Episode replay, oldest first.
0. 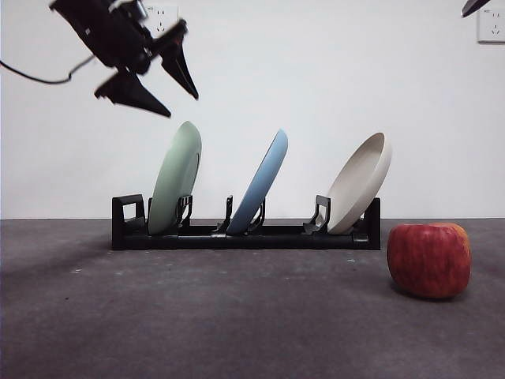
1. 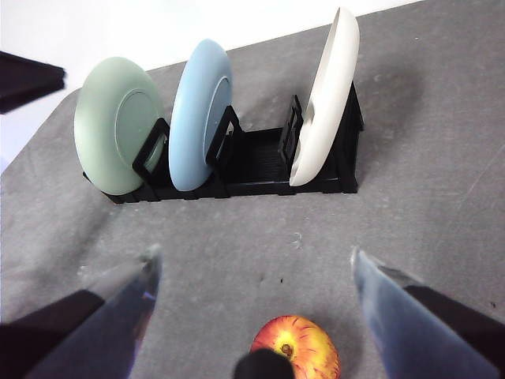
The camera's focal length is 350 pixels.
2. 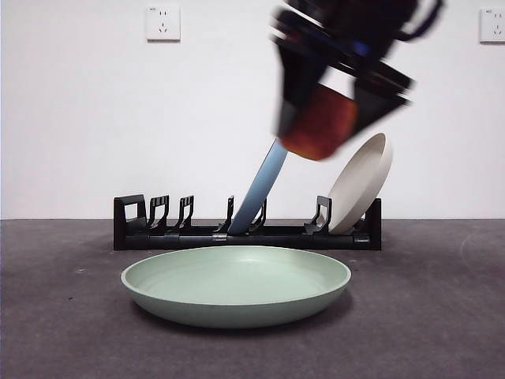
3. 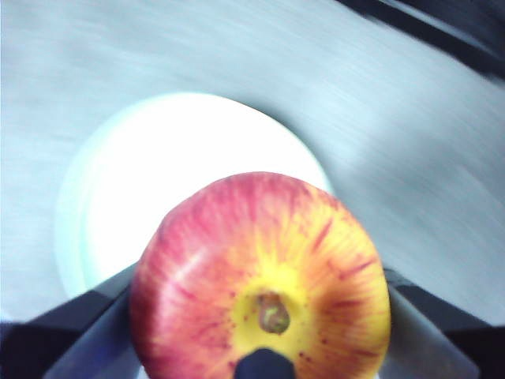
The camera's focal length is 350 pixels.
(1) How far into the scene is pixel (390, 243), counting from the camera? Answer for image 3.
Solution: Estimated at 25.9 centimetres.
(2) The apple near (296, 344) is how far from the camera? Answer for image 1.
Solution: It's about 28.6 centimetres away.
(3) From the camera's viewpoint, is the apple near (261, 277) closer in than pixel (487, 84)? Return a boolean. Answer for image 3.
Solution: True
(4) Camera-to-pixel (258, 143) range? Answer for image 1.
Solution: Maybe 54.8 centimetres.
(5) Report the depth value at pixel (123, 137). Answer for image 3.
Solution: About 27.1 centimetres from the camera.
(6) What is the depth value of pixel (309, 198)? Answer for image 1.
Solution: The camera is 45.3 centimetres from pixel (309, 198).
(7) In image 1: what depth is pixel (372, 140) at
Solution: Maybe 47.2 centimetres.
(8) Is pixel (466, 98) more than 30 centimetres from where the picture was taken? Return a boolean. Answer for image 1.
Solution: True
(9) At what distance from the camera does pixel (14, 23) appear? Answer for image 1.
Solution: The depth is 89.3 centimetres.
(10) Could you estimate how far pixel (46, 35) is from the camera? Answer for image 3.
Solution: 32.3 centimetres or so.
